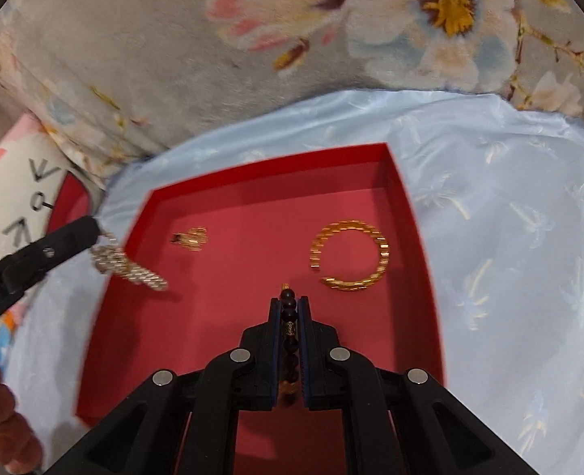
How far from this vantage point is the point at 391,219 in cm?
19.4

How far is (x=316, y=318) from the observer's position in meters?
0.164

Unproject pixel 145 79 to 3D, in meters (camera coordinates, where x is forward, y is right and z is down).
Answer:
(0.255, -0.204, -0.223)

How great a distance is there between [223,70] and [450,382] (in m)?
0.382

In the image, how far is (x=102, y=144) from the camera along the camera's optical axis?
1.180ft

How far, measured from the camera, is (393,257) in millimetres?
174

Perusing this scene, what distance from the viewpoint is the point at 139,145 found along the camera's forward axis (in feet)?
1.206

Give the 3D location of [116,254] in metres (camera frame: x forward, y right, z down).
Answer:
(0.131, -0.112, 0.010)

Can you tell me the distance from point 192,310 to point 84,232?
0.114 m

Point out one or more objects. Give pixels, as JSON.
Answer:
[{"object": "dark bead bracelet", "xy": [288, 317]}]

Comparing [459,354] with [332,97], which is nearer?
[459,354]

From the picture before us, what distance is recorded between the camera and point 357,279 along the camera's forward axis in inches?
6.79

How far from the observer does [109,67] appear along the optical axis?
0.723ft

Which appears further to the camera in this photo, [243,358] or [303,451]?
[303,451]

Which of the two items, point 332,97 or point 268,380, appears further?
point 332,97

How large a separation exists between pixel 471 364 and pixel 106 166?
635 millimetres

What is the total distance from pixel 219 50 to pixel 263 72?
0.207 feet

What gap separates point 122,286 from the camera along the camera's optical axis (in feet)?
0.622
